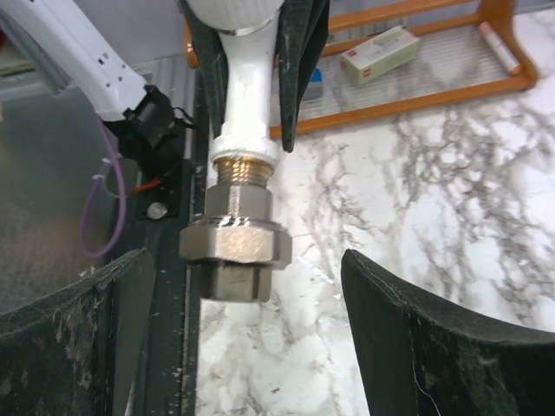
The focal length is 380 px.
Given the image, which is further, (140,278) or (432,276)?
(432,276)

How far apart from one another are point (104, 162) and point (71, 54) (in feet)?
0.85

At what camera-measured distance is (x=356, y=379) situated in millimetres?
416

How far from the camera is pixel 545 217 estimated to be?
485 mm

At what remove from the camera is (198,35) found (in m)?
0.15

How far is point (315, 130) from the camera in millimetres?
607

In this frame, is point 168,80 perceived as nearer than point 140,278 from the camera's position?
No

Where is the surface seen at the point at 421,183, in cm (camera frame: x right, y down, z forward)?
(20.1, -3.4, 53.4)

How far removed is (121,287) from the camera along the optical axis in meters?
0.11

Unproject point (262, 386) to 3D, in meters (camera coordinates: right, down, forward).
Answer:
(-0.017, 0.204, 0.424)

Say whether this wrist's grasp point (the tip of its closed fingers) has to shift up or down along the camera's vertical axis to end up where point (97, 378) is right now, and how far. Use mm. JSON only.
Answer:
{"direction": "down", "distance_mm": 25}

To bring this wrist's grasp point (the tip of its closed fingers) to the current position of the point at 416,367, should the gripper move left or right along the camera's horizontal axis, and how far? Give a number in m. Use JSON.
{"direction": "right", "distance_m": 0.041}

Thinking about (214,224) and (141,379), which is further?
(141,379)

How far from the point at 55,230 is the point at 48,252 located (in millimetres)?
39

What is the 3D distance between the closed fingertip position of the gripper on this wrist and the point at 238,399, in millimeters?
337

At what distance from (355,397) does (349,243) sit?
0.606ft

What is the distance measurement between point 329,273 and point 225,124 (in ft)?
1.20

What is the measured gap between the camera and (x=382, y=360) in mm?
99

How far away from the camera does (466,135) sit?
566 mm

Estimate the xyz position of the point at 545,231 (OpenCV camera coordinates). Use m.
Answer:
(0.330, 0.029, 0.475)

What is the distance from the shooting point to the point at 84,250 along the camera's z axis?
1.734ft

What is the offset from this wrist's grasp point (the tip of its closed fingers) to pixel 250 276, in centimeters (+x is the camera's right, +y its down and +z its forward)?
(0.3, 0.4, -1.8)

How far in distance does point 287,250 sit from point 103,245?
0.48 metres

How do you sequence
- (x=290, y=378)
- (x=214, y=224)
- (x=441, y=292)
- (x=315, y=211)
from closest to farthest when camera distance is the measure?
(x=214, y=224)
(x=290, y=378)
(x=441, y=292)
(x=315, y=211)

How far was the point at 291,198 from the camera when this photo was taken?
55.0 centimetres

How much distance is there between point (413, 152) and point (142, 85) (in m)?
0.39

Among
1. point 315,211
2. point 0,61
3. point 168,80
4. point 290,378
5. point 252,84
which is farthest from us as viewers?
point 0,61
